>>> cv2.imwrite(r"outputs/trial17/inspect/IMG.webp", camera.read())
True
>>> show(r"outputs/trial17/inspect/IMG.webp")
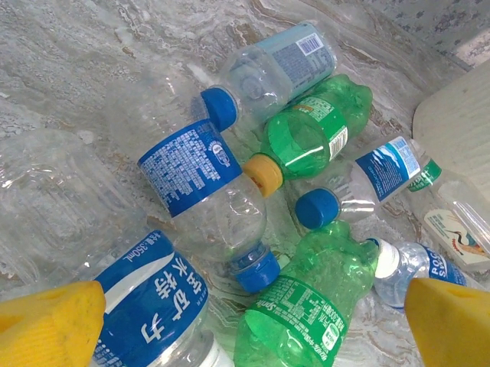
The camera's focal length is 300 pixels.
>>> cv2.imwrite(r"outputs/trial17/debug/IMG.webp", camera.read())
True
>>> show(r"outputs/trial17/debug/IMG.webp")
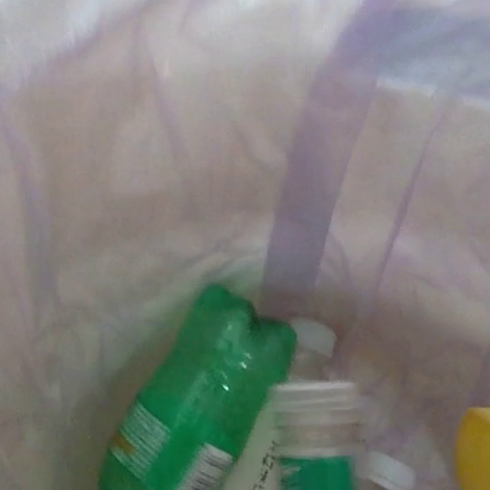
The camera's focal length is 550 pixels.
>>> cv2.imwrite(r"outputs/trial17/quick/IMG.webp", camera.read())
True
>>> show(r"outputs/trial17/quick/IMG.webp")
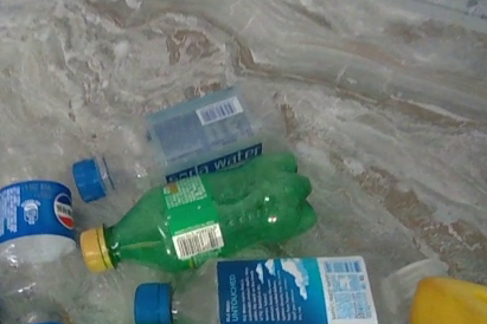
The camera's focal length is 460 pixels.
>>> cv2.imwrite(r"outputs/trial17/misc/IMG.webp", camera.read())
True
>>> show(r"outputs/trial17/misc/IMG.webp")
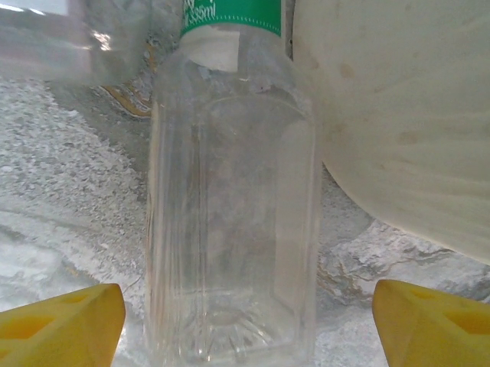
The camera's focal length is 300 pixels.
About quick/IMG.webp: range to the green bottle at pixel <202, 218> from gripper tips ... 8.1 inches
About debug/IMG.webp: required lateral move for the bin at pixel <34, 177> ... left
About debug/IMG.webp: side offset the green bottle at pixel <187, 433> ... left: 0.3 inches
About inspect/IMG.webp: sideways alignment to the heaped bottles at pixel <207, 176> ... left: 1.0 inches
